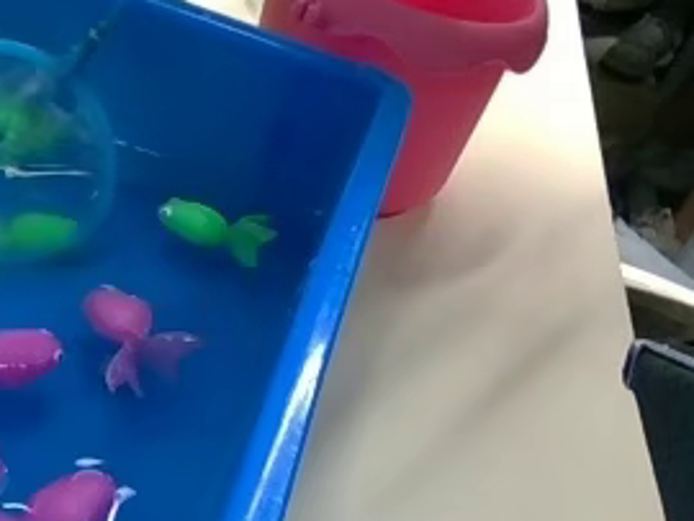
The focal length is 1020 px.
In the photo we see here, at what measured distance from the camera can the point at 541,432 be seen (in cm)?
35.1

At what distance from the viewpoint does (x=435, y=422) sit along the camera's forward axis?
0.336 metres

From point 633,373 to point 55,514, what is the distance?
164 mm

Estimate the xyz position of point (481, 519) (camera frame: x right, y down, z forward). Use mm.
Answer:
(41, 79, 308)

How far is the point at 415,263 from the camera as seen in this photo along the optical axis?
0.409 m

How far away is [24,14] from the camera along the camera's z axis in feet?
1.104

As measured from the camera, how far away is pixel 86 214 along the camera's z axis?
0.326 metres

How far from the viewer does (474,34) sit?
1.147 feet

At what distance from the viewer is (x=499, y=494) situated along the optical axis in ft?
1.047

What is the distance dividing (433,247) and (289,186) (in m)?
0.099

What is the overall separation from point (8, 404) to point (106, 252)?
0.079 meters

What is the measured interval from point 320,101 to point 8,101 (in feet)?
0.348

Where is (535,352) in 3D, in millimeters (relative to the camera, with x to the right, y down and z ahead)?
(71, 36, 389)

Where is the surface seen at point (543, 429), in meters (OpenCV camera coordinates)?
(0.067, 0.059, 0.353)

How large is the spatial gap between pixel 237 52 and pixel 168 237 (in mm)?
66

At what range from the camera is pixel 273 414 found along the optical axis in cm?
20.6

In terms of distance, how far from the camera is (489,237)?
446 millimetres
